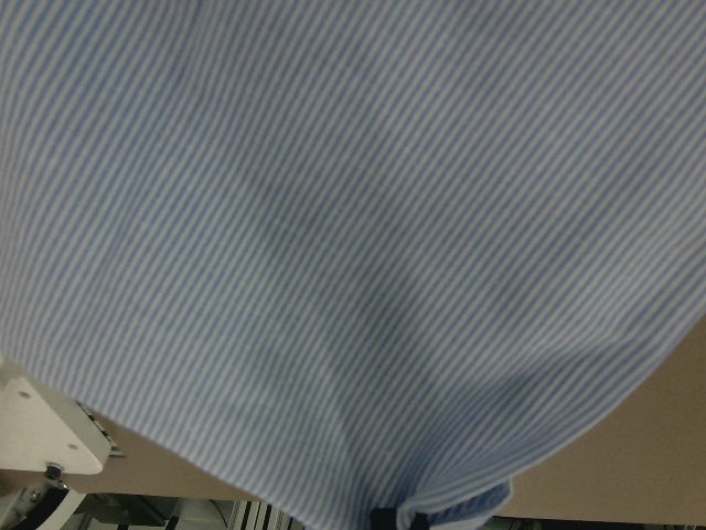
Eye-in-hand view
The distance between the camera and point [441, 173] comes out to 114 millimeters.
Measured point to point, point [391, 395] and point [212, 271] are 53 millimeters apart.
Point [441, 173] and point [65, 288] sit about 91 millimeters from each other.
Point [391, 395] is at a depth of 124 millimeters.
The depth of point [333, 480] is 127 millimeters.
